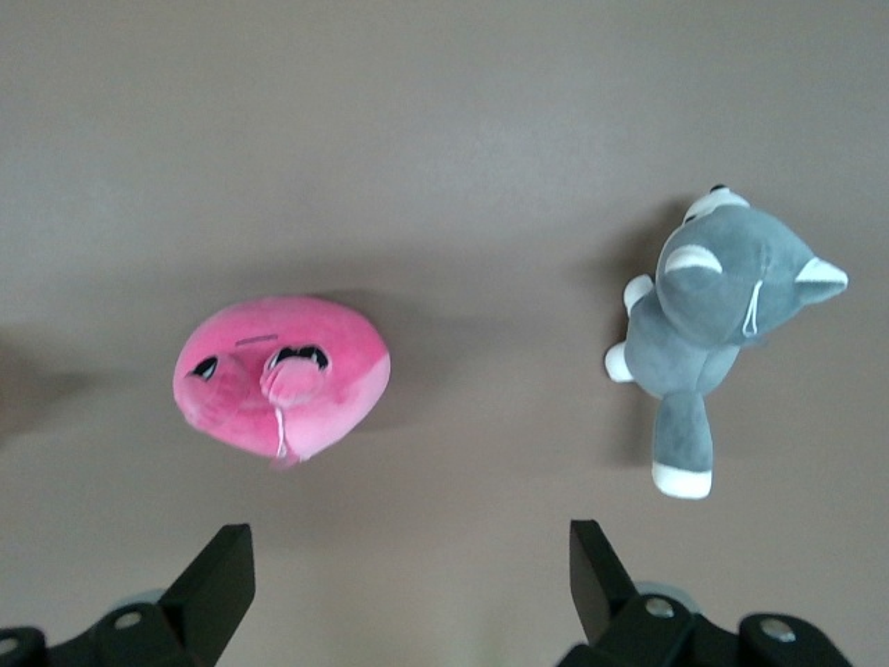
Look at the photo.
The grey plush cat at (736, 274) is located thirty-five centimetres from the end effector's fingertips.
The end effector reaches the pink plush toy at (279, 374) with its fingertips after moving ten centimetres to the left, one centimetre up and twenty-two centimetres forward.
